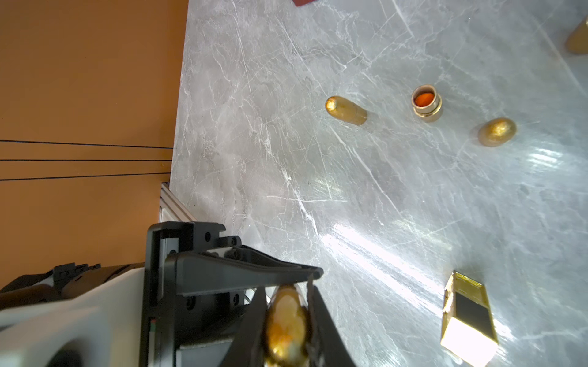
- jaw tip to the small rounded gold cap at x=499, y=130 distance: 17.4 centimeters
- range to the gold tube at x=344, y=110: 18.9 centimeters
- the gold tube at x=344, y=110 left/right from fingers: 5.0 centimeters to the right
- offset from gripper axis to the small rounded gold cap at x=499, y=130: 14.6 centimeters to the right and 5.2 centimeters up
